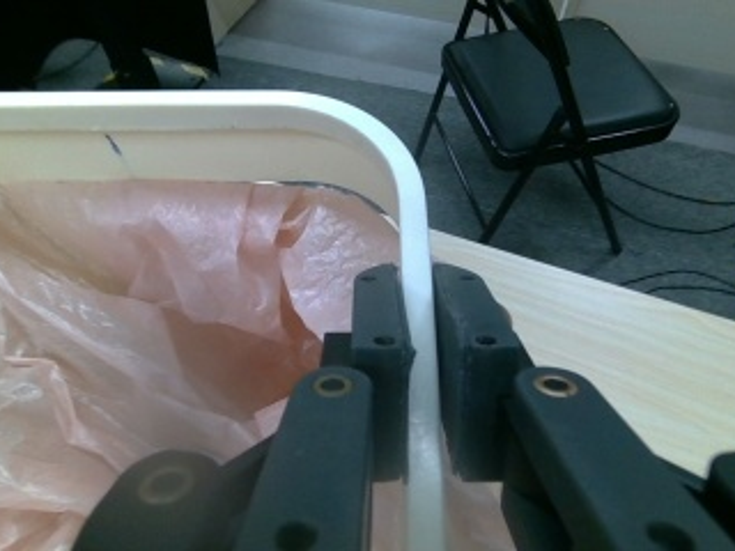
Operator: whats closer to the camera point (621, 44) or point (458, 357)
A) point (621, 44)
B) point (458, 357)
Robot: B
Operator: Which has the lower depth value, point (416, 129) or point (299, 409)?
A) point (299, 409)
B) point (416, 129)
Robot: A
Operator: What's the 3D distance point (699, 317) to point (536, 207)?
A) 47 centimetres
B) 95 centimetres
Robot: B
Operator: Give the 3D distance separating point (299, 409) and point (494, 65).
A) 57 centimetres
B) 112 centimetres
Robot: B
